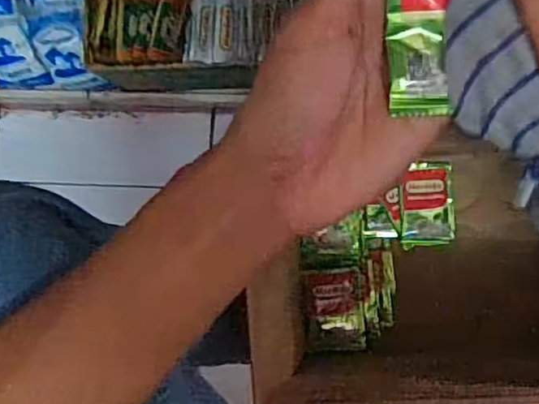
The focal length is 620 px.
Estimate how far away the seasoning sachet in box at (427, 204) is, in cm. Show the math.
Edges: (427, 161), (428, 246)
True size ≈ 10.6 cm
Apparent size = √((428 - 427)² + (246 - 161)²) = 85 px
Distance from the camera = focal length · true size / apparent size = 620 · 10.6 / 85 = 77.3 cm
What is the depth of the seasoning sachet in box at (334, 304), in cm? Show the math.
Edges: (335, 268), (335, 352)
True size ≈ 10.3 cm
Apparent size = 352 - 268 = 84 px
Distance from the camera = focal length · true size / apparent size = 620 · 10.3 / 84 = 76.0 cm
